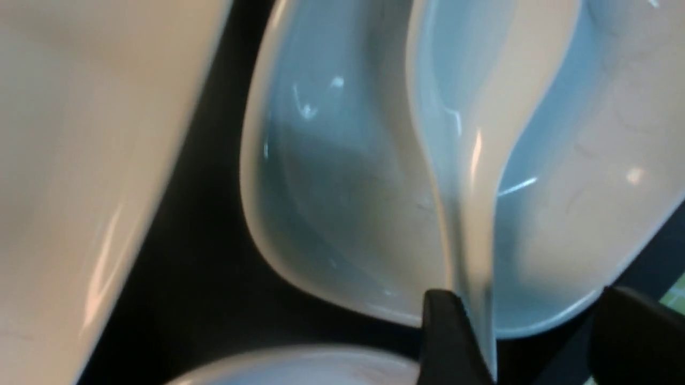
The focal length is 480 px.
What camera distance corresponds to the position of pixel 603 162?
0.15m

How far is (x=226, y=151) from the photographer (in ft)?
0.42

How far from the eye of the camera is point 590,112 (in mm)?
142

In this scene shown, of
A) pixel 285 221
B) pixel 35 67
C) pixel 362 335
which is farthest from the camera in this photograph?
pixel 362 335

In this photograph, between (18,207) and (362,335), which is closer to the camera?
(18,207)

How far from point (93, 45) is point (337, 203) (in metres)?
0.07

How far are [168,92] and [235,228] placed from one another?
0.04 meters

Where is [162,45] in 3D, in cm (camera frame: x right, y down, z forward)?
(-4.3, -3.5, 10.9)

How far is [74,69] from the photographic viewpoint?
111 mm

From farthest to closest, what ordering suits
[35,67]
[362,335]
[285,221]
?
[362,335] → [285,221] → [35,67]

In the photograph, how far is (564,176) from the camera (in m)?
0.15

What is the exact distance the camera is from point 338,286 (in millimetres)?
144

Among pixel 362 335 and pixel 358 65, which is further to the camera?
pixel 362 335

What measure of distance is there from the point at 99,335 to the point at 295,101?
89 mm

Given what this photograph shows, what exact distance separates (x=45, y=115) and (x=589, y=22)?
0.14 m

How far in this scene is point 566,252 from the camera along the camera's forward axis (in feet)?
0.52

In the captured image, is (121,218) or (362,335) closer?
(121,218)

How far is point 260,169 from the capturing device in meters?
0.13

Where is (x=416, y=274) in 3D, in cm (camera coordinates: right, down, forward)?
(2.0, 2.2, 14.9)

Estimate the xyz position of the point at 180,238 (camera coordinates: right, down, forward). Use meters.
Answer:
(-0.048, 0.010, 0.135)

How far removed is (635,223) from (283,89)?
117 mm

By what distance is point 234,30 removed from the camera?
11.3cm

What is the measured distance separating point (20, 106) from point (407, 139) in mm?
94
